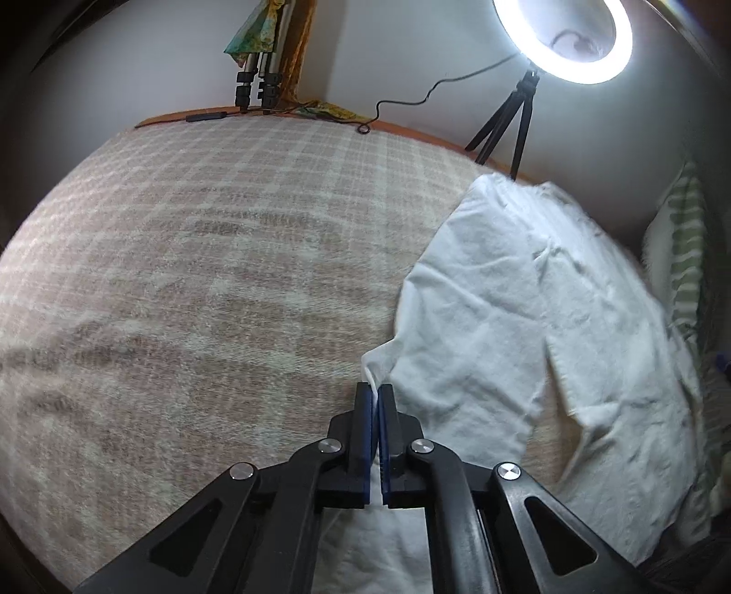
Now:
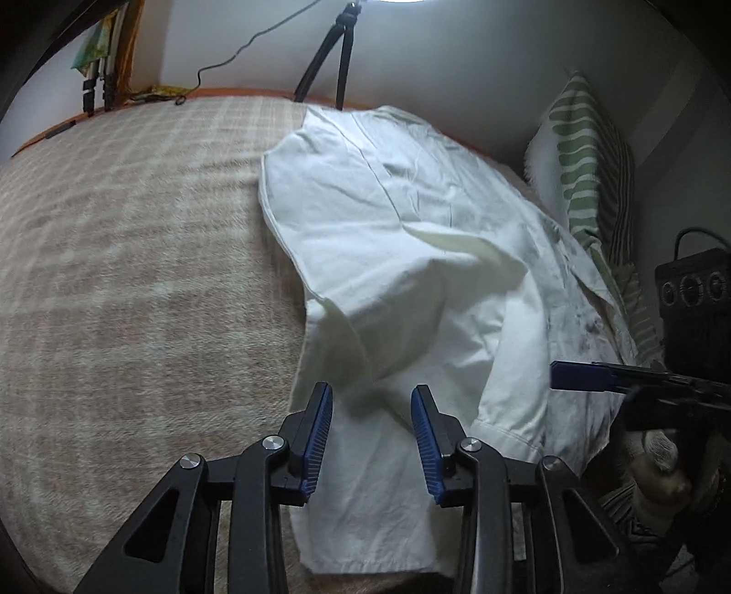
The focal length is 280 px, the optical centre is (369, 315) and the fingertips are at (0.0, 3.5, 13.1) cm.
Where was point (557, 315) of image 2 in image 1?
[668, 413]
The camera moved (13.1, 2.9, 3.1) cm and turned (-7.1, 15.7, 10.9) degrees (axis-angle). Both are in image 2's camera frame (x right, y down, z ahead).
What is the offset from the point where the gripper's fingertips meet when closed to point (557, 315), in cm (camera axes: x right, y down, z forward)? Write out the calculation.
Match in image 1: (668, 413)
Lens distortion: too large to triangulate
Depth ≈ 26.3 cm
Right of the camera ≈ 21.2 cm
Down from the camera ≈ 0.0 cm
From the fingertips = (right, down, depth) − fingertips = (21.2, 0.0, 26.3) − (0.0, 3.5, 13.1) = (21.2, -3.5, 13.2) cm
Between the fingers? no
